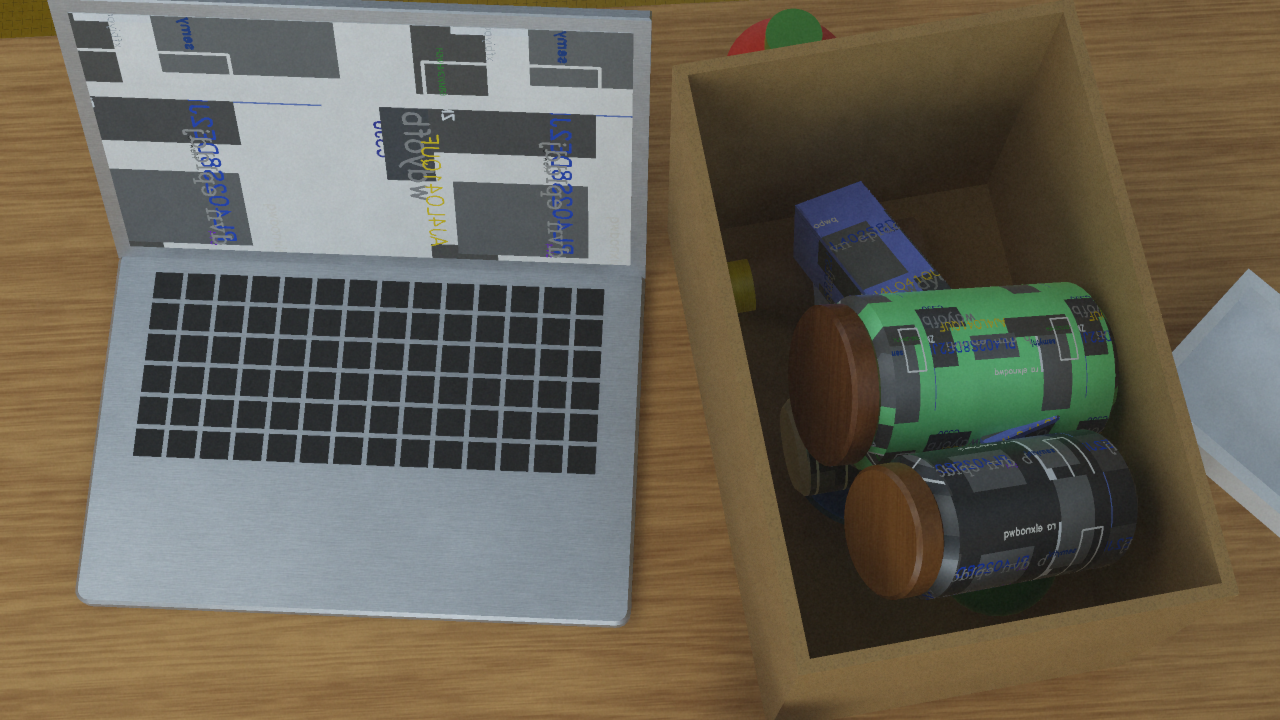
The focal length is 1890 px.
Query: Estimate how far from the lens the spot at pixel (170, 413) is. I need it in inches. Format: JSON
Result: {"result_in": 42.6}
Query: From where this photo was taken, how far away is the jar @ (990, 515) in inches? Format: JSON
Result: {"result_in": 33.4}
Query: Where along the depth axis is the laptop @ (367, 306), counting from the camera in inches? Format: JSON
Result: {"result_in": 43.3}
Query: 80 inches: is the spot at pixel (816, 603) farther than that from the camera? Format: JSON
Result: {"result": false}
